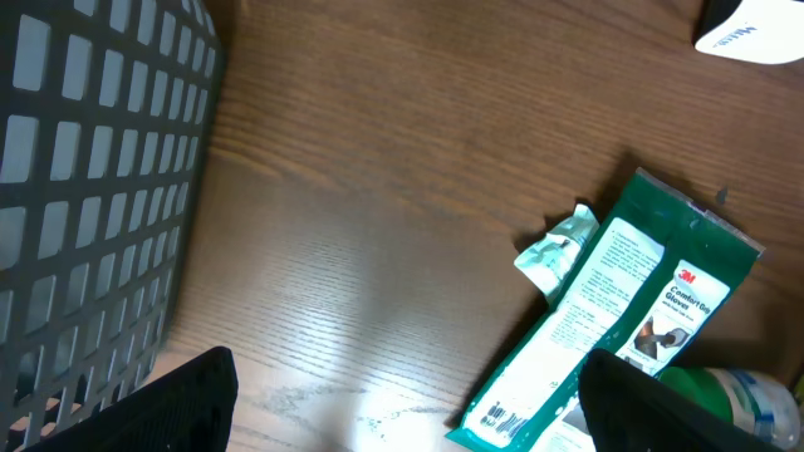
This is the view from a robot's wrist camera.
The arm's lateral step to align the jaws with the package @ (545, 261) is 12.5 cm right.
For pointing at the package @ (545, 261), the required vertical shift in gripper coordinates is down.
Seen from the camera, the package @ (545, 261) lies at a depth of 35.6 cm.
